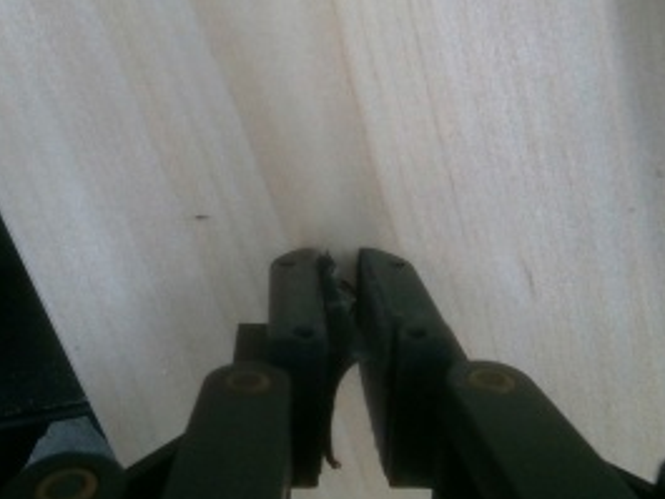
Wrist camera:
Question: Depth estimate for the spot at pixel (1,159), please. No need to be exact. Tell me briefly.
Answer: Around 0.10 m.

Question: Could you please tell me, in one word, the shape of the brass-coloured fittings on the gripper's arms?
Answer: Round

Question: Let me know the depth of the pale wood table at pixel (510,119). No need to be exact. Tell me briefly.
Answer: 0.10 m, roughly.

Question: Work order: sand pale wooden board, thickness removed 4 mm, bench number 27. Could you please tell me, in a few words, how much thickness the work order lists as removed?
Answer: 4 mm

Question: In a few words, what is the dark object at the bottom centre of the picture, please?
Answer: A black two-jawed gripper

Question: For this image, determine the depth of the spot at pixel (495,99). No need to be exact. Tell me briefly.
Answer: Depth: 0.10 m.

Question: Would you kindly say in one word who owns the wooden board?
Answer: Unknown

Question: Tell me the distance from the viewpoint to the spot at pixel (284,159). No need to be exact. Tell me briefly.
Answer: 0.10 m.

